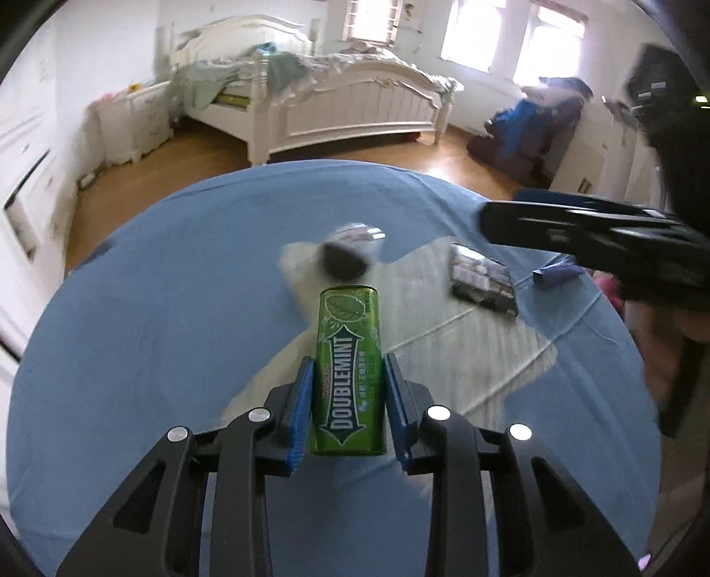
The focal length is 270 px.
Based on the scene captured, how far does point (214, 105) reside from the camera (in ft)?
4.374

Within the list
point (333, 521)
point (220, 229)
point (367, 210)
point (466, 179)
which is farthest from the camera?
point (466, 179)

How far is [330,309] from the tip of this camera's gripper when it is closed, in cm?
3.0

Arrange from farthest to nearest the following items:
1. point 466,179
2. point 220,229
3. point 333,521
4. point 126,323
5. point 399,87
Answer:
point 466,179 → point 399,87 → point 220,229 → point 126,323 → point 333,521

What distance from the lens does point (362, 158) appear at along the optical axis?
5.533 ft

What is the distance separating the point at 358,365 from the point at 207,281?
125mm

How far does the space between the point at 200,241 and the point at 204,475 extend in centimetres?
18.0

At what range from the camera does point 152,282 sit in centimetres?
16.3

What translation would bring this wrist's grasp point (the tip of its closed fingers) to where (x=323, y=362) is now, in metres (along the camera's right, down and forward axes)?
(-0.011, -0.005, -0.012)

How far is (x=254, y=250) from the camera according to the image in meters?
0.198

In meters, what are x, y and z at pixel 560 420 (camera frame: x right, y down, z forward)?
(0.156, 0.092, 0.140)

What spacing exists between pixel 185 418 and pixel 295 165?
26.6cm

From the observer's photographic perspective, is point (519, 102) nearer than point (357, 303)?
No

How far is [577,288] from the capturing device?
227 millimetres

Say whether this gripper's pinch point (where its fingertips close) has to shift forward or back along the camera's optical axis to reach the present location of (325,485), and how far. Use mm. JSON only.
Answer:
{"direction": "back", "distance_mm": 21}

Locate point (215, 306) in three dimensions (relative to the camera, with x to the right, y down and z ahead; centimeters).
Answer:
(-8.7, 0.6, 16.4)

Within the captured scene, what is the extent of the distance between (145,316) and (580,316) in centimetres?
37.9

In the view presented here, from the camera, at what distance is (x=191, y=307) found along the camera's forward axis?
0.160 meters

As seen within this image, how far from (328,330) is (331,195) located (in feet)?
0.555

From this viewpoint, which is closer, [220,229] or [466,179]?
[220,229]

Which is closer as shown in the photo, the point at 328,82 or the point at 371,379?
the point at 371,379

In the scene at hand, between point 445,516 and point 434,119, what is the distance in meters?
2.712

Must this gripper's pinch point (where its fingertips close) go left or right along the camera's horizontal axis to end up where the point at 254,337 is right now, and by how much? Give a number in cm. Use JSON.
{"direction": "left", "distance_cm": 5.6}

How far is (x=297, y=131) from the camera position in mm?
1269

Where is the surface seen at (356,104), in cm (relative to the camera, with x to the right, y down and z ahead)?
(5.3, -118.5, 139.0)

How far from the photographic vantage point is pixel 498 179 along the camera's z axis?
1961 millimetres

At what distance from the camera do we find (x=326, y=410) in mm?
105
